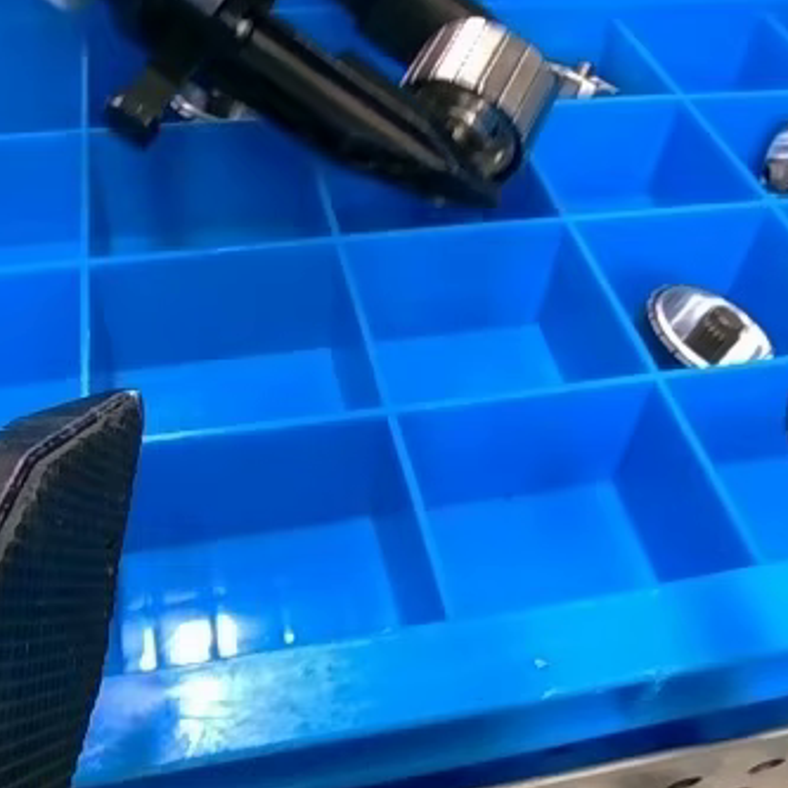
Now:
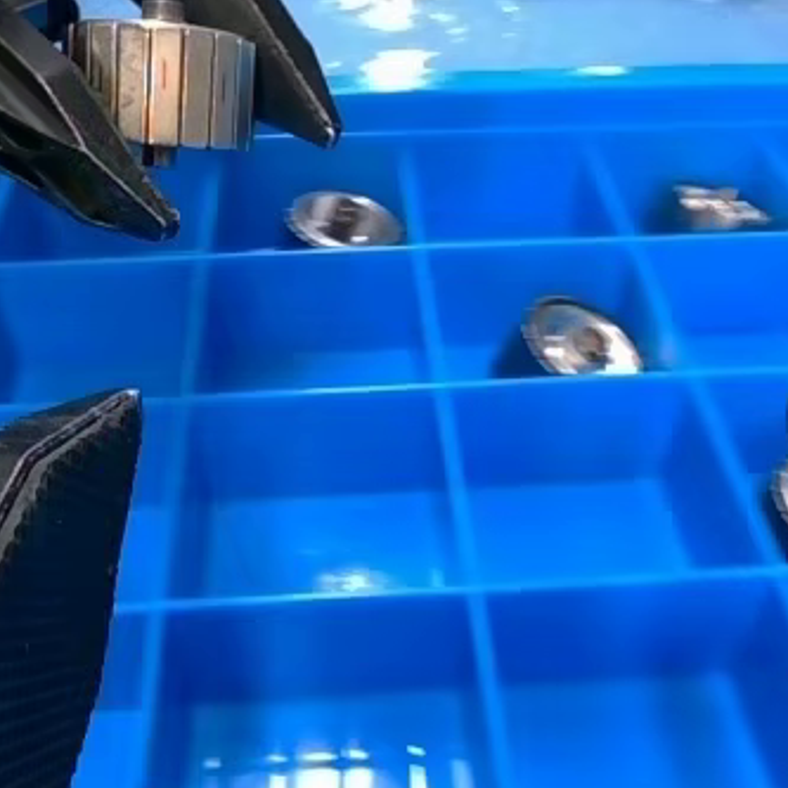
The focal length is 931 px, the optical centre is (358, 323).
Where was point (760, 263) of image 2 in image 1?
[619, 124]
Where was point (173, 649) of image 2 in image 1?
hidden
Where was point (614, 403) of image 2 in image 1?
[501, 249]
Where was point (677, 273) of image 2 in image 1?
[550, 135]
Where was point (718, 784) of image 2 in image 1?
[611, 571]
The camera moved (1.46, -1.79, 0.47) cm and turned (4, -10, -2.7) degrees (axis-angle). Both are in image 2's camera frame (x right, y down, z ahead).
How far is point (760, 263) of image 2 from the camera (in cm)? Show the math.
Same point in image 1: (619, 124)
Lens distortion: small
With the camera's turn undone = (619, 124) rotated by (-4, 10, 2.7) degrees = (809, 197)
Parallax in y = 197 − 263 = -66 px
Pixels from centre = 197 − 323 = -126 px
Depth = (focal length × move down − pixels from centre × move ahead) ÷ parallax = (931 × (-1.79) − (-126) × 0.47) ÷ (-66) = (-1666.49 − (-59.22)) ÷ (-66) = -1607.27 ÷ (-66) = 24.4 cm
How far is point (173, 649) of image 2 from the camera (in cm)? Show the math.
Same point in image 1: hidden, so can't triangulate
Depth ≈ 16.4 cm
